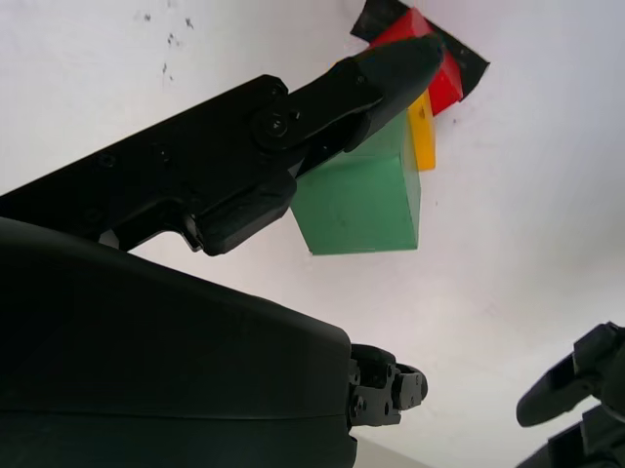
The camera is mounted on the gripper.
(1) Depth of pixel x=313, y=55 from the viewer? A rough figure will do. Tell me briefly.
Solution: The z-distance from the camera to pixel x=313, y=55 is 25 cm.
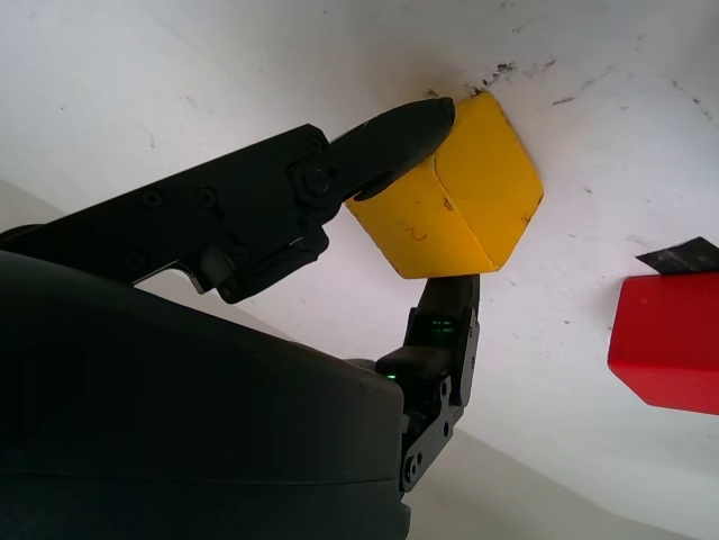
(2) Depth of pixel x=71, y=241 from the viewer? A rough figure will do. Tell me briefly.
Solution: The z-distance from the camera to pixel x=71, y=241 is 7 cm.
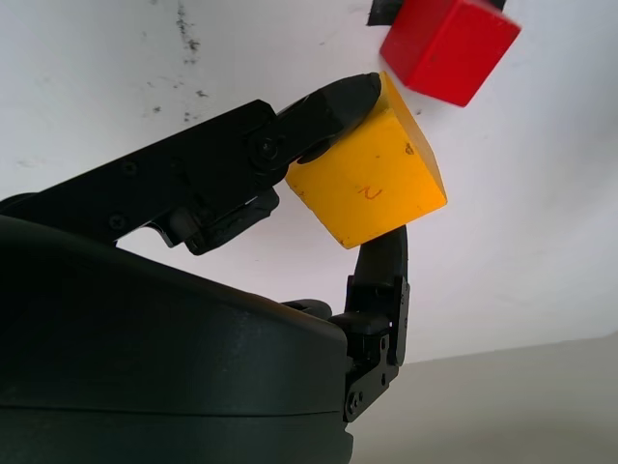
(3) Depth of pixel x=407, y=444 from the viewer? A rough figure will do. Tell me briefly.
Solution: The z-distance from the camera to pixel x=407, y=444 is 57 cm.
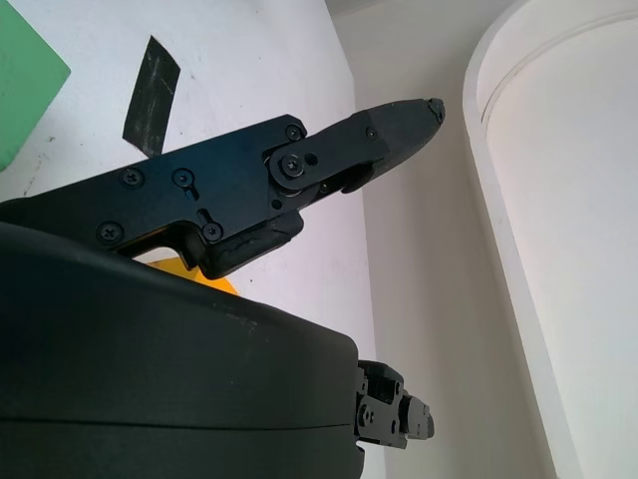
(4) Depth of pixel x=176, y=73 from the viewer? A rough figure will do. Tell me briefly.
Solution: The z-distance from the camera to pixel x=176, y=73 is 27 cm.
